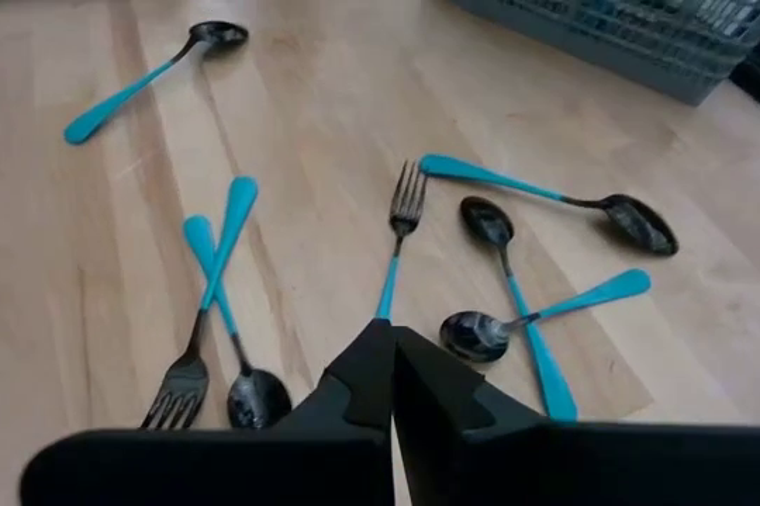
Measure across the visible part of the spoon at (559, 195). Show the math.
Actual size ≈ 18.1 cm
Edges: (441, 154), (675, 236)
Apparent size = sqrt((675 - 441)^2 + (236 - 154)^2) = 248 px
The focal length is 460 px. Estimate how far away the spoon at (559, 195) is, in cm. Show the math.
Distance = focal length * actual size / apparent size = 460 * 18.1 / 248 = 33.6 cm
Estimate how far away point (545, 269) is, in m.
0.316
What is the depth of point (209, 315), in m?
0.282
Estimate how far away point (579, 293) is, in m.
0.307
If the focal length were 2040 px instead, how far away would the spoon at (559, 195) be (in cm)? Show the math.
Distance = focal length * actual size / apparent size = 2040 * 18.1 / 248 = 148.9 cm
